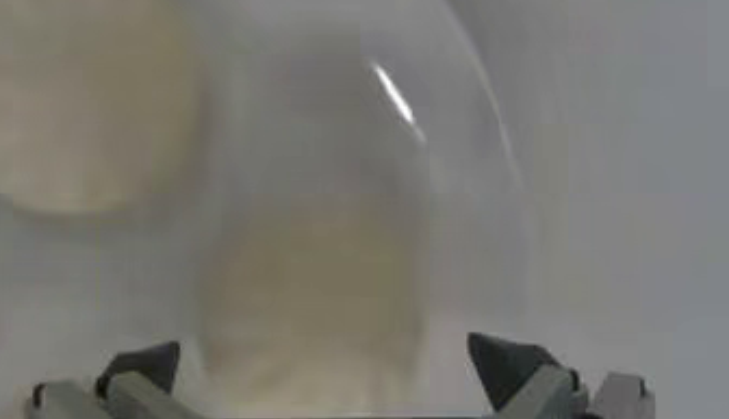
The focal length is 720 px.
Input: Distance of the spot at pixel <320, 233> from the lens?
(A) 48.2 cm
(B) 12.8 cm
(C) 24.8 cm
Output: C
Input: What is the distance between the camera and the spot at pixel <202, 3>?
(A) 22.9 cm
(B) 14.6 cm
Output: A
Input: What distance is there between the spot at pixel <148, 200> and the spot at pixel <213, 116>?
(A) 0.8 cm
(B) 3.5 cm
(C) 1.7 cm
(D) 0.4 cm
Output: B
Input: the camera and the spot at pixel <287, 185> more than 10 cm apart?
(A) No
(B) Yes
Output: B
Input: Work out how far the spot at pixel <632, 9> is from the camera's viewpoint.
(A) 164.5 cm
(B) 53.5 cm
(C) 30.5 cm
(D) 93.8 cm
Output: C
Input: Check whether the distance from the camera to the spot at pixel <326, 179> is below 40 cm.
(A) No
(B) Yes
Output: B
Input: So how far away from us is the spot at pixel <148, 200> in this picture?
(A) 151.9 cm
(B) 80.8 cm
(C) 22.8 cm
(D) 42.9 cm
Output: C
